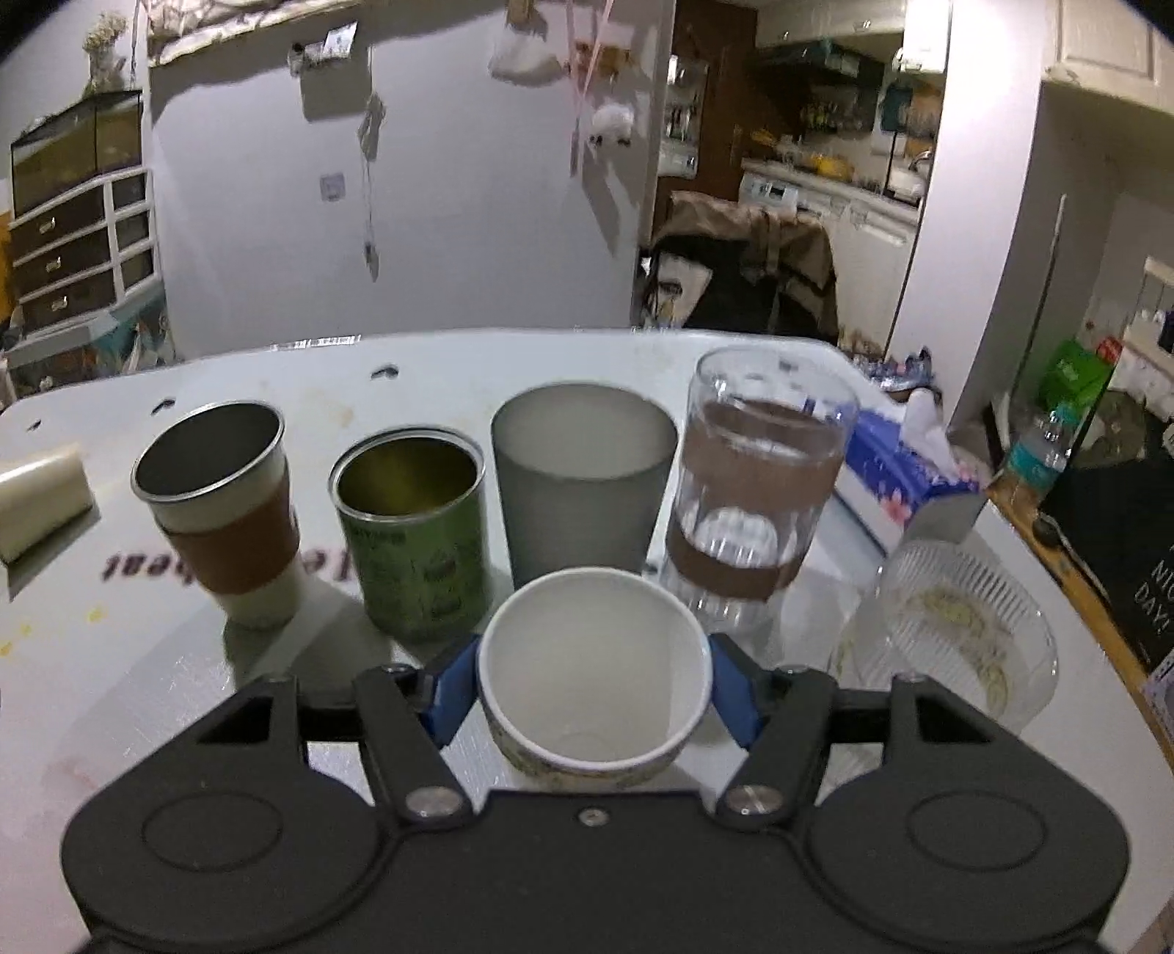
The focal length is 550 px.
**Question:** Within the frame, could more equal-width items be lined up side by side to the left of the sleeved cup at column 221, row 507 than to its right?
**Answer:** no

**Question:** Quick one: tapping the sleeved cup at column 221, row 507 to move it farther from the white paper cup at column 595, row 676. left or right side, as seen in the image?
**Answer:** right

